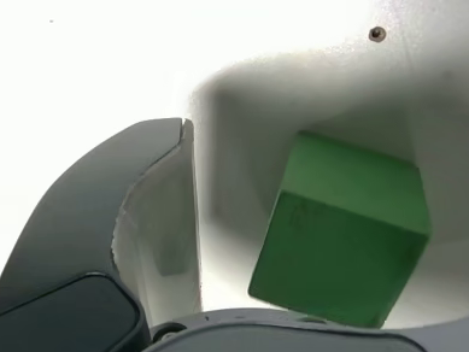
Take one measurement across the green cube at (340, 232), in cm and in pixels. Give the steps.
True span ≈ 3.9 cm
Endpoints: (273, 212), (418, 256)
Span in pixels = √((418 − 273)² + (256 − 212)²) = 152 px
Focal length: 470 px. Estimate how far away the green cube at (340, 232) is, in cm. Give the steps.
Depth = focal length × true span ÷ span in pixels = 470 × 3.9 ÷ 152 = 12.1 cm
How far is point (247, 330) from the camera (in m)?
0.06
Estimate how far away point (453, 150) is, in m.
0.14
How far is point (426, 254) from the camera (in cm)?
16.2
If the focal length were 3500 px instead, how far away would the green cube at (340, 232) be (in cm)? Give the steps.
Depth = focal length × true span ÷ span in pixels = 3500 × 3.9 ÷ 152 = 89.8 cm
